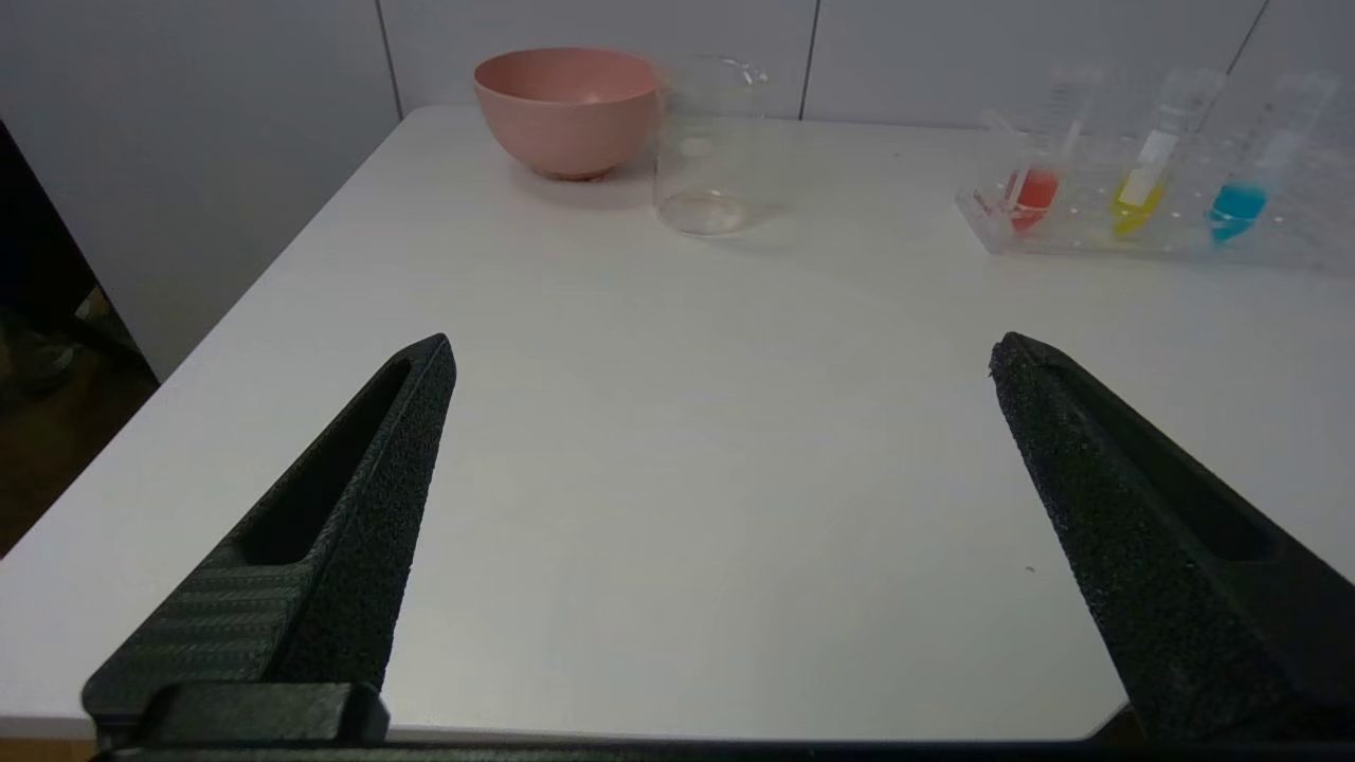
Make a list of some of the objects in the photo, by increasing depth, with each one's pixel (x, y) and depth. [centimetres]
- clear plastic test tube: [1282, 126]; 44.7 cm
- clear plastic test tube: [1142, 186]; 46.4 cm
- clear plastic test tube: [1033, 184]; 48.2 cm
- pink bowl: [567, 113]; 48.2 cm
- clear glass beaker: [708, 174]; 49.7 cm
- clear test tube rack: [1307, 222]; 51.6 cm

